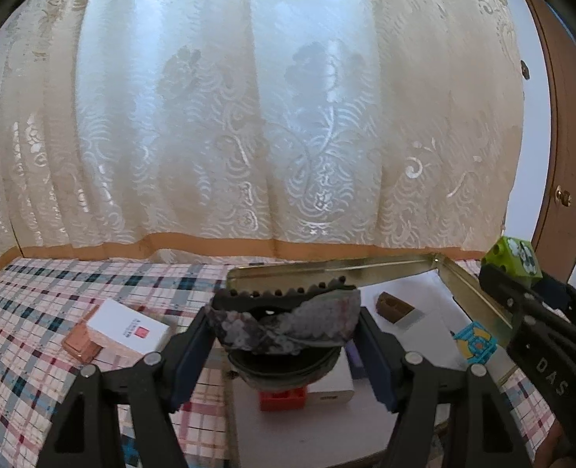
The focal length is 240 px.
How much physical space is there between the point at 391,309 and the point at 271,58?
314 millimetres

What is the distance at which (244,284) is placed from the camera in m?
0.243

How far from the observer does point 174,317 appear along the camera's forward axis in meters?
0.229

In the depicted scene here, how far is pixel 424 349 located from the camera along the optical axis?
15.8cm

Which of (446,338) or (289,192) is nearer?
(446,338)

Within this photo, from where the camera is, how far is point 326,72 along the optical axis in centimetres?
22.9

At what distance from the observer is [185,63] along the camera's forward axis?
21.8 cm

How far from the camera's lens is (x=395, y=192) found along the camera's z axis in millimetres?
313

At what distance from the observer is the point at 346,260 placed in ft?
0.885

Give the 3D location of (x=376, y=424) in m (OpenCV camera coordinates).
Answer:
(0.068, 0.141, 0.129)

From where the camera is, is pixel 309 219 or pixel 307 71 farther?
pixel 309 219

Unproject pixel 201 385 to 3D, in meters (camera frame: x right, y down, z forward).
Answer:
(-0.072, 0.125, 0.161)

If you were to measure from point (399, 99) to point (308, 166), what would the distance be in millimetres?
161

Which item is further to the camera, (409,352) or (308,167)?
(308,167)

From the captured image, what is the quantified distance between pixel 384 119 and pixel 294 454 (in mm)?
356

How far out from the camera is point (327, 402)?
144mm

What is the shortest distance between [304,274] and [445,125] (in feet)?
0.930

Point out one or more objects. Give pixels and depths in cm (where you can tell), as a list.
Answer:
- white card box [129,326]: 17.0 cm
- red brick [282,399]: 13.0 cm
- lace curtain [251,118]
- gold metal tray [329,269]: 26.8 cm
- plaid tablecloth [35,334]
